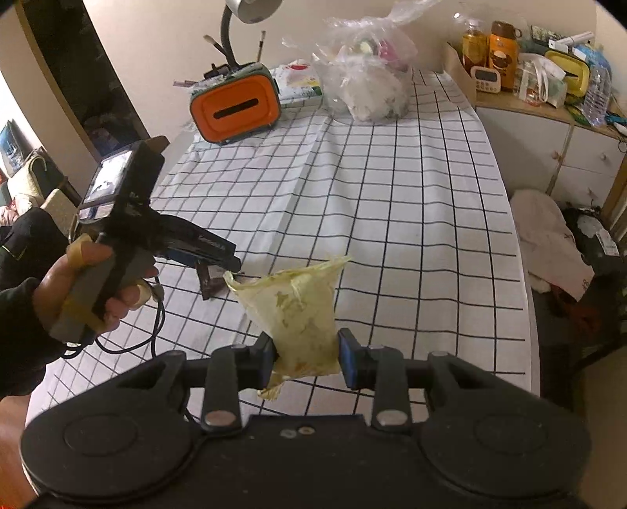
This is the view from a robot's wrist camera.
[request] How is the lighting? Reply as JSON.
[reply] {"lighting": "indoor, adequate", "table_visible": true}
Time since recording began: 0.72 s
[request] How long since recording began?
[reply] 0.72 s
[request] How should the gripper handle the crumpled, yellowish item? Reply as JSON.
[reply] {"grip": "gentle", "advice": "Hold it lightly between both fingers and move slowly, as it looks thin and soft."}
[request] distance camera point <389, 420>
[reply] 0.056 m.
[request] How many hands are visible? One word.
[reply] One
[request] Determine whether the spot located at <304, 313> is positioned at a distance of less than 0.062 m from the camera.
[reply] No.
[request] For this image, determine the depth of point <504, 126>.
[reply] 0.514 m.
